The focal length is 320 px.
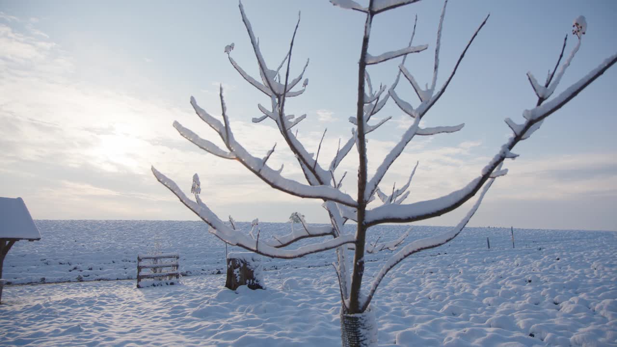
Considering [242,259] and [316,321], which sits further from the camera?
[242,259]

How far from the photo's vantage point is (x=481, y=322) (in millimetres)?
5555

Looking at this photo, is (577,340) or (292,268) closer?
(577,340)

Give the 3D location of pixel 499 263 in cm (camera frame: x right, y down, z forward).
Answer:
(673, 319, 1142)

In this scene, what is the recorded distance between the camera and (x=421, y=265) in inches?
468

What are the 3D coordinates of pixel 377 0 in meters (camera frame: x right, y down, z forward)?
(0.35, -0.88, 1.64)

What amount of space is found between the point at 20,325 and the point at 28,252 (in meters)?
15.1

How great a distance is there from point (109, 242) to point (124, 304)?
1696 centimetres

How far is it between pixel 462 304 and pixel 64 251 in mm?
20786

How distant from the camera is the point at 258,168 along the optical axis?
73.9 inches

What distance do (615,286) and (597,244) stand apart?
1366cm

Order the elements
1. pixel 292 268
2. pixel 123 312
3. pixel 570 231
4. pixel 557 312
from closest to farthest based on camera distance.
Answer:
1. pixel 557 312
2. pixel 123 312
3. pixel 292 268
4. pixel 570 231

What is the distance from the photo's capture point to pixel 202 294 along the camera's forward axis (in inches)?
325

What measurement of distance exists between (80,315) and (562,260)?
1445 cm

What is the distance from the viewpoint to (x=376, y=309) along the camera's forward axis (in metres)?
6.27

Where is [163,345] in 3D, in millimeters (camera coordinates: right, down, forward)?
(-2159, 2553, 4805)

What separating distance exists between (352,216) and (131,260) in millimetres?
17613

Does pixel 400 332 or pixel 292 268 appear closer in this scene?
pixel 400 332

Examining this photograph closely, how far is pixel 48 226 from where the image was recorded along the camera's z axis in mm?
29516

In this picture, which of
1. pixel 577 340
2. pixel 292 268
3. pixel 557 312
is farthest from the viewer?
pixel 292 268

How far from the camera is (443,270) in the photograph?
1052 centimetres

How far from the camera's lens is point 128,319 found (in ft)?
21.5

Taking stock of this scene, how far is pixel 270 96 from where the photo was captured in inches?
110
